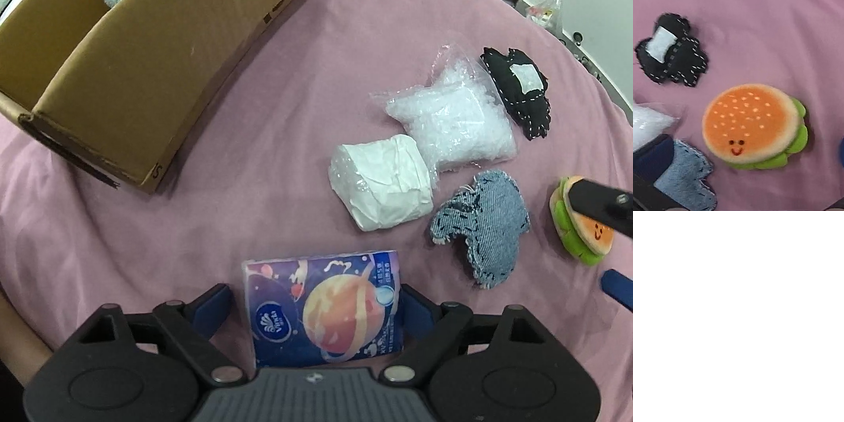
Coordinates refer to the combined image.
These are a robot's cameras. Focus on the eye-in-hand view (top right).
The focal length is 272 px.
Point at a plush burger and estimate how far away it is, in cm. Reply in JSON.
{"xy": [753, 126], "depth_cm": 13.9}
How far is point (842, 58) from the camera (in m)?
0.158
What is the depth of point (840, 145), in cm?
13.8
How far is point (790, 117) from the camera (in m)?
0.140
